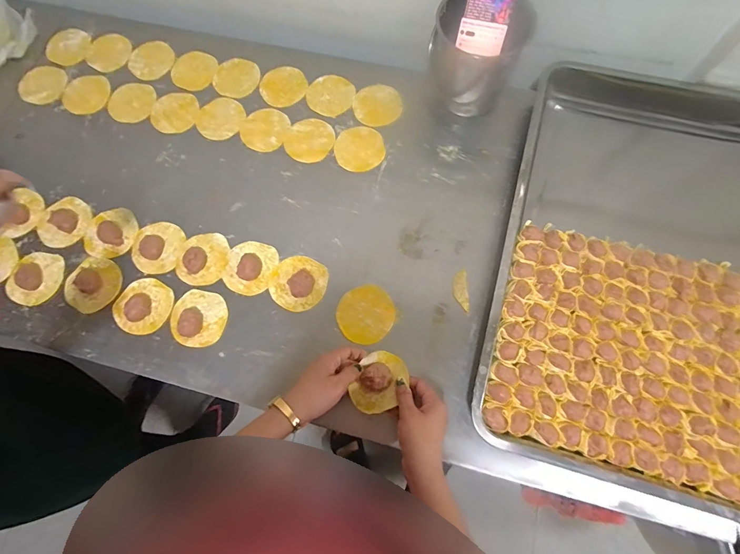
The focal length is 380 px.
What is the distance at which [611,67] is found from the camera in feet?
1.96

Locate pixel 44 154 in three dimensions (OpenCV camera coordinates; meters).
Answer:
(-0.555, -0.209, 0.642)

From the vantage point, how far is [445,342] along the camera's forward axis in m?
0.53

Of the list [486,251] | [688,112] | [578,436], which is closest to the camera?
[578,436]

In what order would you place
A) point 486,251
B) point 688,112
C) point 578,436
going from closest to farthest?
point 578,436, point 486,251, point 688,112

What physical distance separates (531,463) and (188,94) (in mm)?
791

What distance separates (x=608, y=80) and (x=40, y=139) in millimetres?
960

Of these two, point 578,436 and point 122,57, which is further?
point 122,57

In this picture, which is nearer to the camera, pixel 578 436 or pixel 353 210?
pixel 578 436

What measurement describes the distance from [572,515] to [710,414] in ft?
2.81

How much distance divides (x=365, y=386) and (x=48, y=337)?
0.46m

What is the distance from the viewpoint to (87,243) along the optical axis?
58.3 centimetres

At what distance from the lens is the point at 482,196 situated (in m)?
0.59

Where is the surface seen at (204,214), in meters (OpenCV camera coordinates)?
(-0.260, -0.098, 0.592)

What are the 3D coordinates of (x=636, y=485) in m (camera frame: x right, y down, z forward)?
(0.304, 0.239, 0.430)

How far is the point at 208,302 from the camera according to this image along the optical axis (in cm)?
55.2

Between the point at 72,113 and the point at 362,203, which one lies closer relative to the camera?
the point at 362,203

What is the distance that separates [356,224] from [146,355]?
355 millimetres

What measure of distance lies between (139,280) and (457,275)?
473 mm

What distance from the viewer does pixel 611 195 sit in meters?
0.80

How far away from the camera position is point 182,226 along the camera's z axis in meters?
0.59

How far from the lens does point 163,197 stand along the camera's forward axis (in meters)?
0.61

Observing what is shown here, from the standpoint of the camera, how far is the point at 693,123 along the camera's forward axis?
645mm
